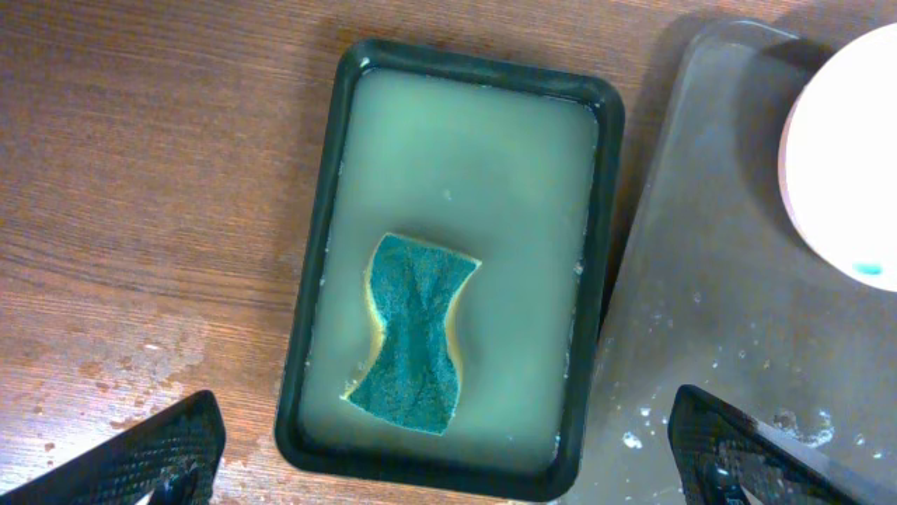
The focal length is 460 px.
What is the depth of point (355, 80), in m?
0.31
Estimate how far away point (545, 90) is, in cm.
31.3
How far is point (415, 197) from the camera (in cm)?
31.6
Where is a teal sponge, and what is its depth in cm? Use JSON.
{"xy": [414, 330], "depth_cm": 28.7}
